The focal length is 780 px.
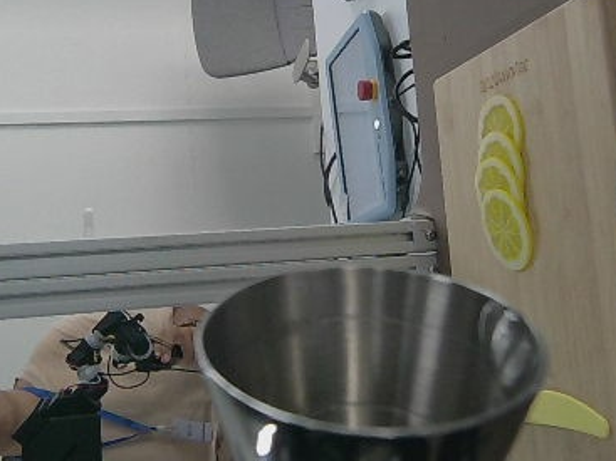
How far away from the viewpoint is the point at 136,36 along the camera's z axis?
2675mm

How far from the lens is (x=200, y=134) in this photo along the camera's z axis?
2.697 metres

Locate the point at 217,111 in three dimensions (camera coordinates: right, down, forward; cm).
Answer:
(-31.9, -41.9, 271.6)

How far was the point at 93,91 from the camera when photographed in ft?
8.583

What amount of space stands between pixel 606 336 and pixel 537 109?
15.1cm

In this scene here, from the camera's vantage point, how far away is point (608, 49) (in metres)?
0.443

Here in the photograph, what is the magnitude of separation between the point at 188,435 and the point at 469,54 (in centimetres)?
137.7

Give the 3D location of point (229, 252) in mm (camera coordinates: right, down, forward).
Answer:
(-68, 19, 673)

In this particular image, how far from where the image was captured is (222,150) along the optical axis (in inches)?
106.76

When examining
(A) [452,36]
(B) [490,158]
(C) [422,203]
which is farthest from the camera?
(C) [422,203]

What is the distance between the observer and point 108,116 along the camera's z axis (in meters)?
2.610

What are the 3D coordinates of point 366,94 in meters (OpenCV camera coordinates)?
(0.082, -0.190, 1.079)

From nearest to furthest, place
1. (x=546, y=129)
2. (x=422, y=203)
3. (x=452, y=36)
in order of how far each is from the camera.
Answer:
(x=546, y=129), (x=452, y=36), (x=422, y=203)

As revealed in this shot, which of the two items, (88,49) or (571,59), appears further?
(88,49)

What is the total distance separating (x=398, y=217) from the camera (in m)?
1.072

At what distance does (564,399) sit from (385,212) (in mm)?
595

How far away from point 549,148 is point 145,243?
0.336m

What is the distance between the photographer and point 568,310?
19.78 inches

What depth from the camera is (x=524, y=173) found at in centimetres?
53.6

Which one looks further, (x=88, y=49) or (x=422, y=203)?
(x=88, y=49)

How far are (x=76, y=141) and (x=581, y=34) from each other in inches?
91.59

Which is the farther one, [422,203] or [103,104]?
[103,104]

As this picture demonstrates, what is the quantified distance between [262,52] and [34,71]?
33.16 inches
